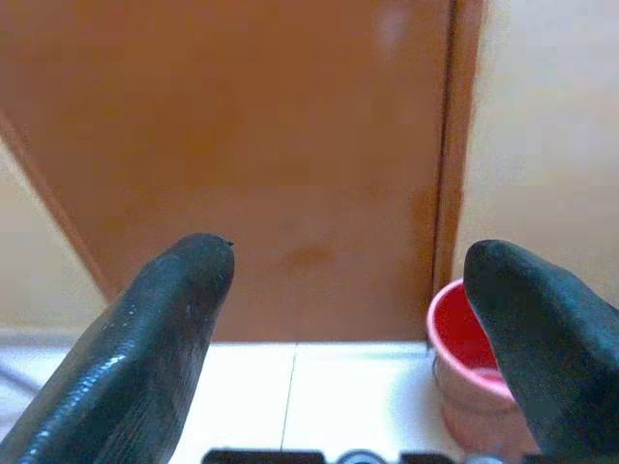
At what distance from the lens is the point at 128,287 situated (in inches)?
2.81

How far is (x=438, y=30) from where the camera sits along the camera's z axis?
554 mm

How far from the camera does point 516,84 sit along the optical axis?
0.591 m

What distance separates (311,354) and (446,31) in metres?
0.779

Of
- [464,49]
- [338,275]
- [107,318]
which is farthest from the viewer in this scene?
[338,275]

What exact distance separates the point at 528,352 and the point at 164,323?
67mm

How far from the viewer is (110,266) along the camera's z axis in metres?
0.907

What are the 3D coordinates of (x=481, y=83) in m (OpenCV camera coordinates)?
(0.259, -0.231, 0.598)

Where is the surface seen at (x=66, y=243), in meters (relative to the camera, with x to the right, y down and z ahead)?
(-0.552, 0.020, 0.873)

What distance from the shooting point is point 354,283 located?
864mm

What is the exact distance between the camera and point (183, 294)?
7.1cm

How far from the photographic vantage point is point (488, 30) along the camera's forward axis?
55.4cm

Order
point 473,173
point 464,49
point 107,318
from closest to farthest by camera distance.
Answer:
point 107,318 → point 464,49 → point 473,173

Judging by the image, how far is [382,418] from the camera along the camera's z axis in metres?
0.859

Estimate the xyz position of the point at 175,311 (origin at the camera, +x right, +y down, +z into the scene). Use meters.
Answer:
(-0.024, 0.013, 0.067)

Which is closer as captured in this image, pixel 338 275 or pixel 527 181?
pixel 527 181

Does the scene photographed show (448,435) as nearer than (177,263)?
No

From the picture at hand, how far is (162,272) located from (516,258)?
0.242 feet

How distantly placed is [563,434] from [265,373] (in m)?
0.986

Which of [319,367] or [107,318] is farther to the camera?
[319,367]

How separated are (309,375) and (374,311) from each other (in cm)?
23.5

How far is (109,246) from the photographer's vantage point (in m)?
0.872

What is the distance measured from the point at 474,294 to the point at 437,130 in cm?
60.2
